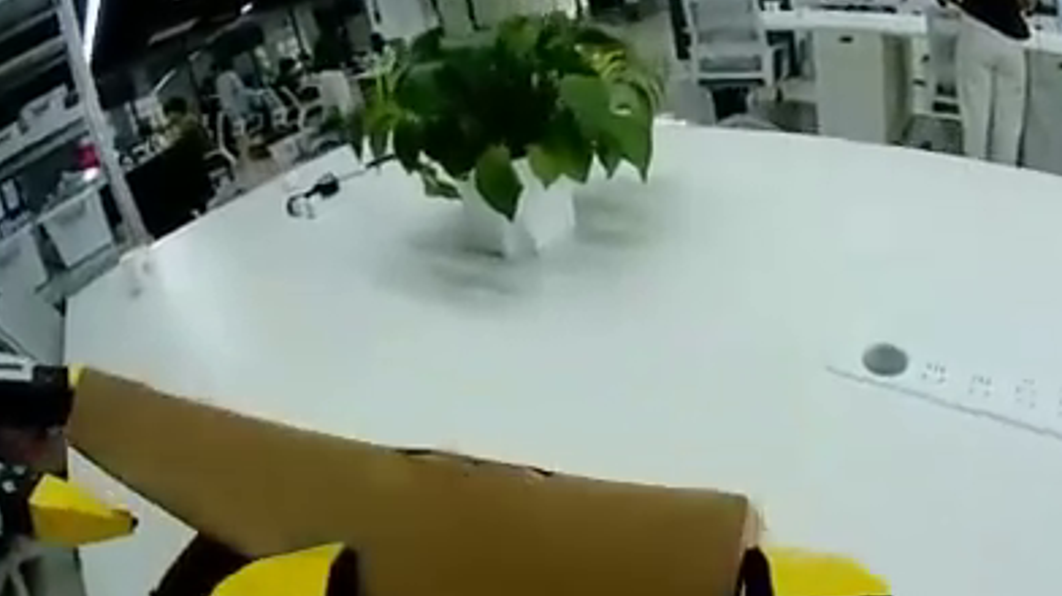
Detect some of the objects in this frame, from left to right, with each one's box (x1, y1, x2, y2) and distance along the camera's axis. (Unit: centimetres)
- metal shelf: [38, 238, 125, 303], 153.0 cm
- green potted plant: [358, 14, 661, 255], 58.0 cm
- white office chair: [905, 8, 962, 154], 219.6 cm

